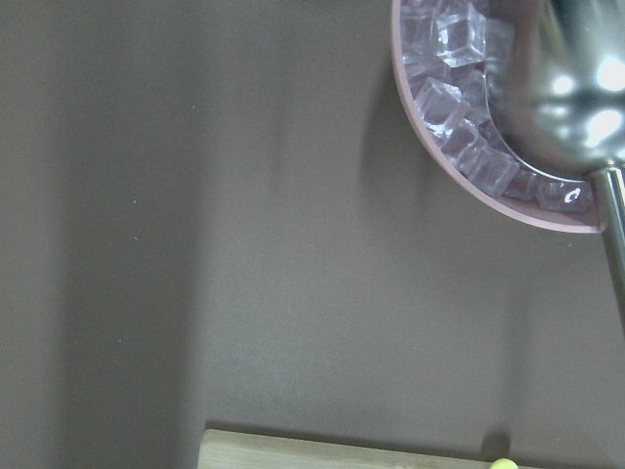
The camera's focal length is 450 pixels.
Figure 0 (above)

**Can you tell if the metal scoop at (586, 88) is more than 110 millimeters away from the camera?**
yes

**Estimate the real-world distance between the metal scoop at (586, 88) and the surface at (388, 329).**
~196 millimeters

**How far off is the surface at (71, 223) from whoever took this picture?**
~309 millimeters

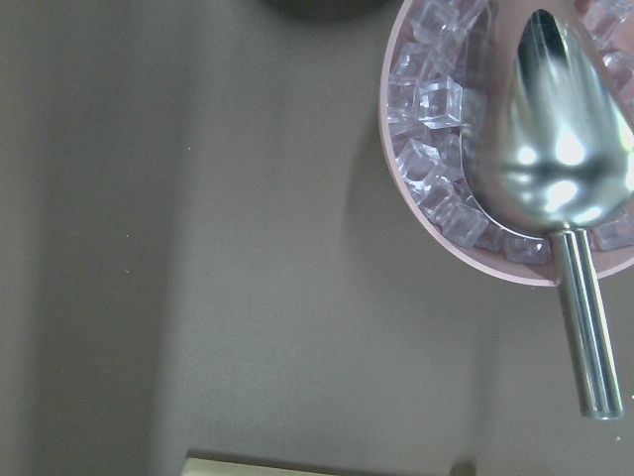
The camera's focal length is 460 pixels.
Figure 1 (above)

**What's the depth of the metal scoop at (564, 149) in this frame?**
~236 millimeters

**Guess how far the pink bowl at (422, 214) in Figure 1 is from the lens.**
~244 millimeters

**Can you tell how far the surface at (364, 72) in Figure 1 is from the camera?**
~325 millimeters

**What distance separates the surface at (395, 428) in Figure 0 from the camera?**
~339 millimeters

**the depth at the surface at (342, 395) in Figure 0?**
~333 millimeters

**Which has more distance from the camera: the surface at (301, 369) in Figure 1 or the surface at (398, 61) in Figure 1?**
the surface at (301, 369) in Figure 1

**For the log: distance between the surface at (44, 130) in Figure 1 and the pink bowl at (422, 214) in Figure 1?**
~257 millimeters

